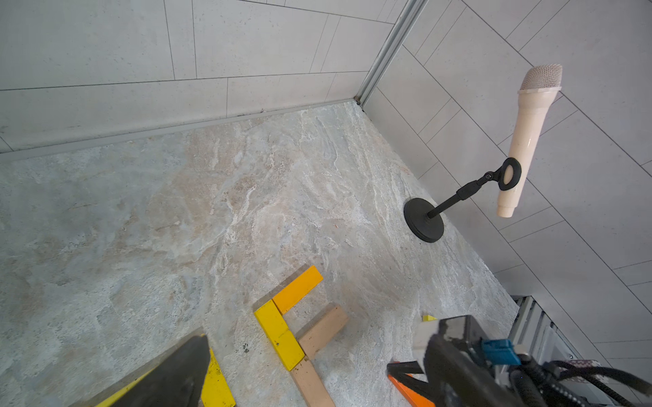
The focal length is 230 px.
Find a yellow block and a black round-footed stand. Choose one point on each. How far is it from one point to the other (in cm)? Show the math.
Yellow block: at (306, 282), depth ≈ 37.7 cm
Black round-footed stand: at (422, 215), depth ≈ 56.4 cm
Gap across the image ≈ 29.6 cm
Depth gap = 56.4 - 37.7 = 18.7 cm
Straight-line distance = √(gap across the image² + depth gap²) = √(29.6² + 18.7²) = 35.0 cm
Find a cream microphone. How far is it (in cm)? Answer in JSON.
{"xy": [542, 82], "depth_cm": 33.4}
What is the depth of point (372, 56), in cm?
64.5
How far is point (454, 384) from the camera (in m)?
0.07
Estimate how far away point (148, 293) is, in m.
0.30
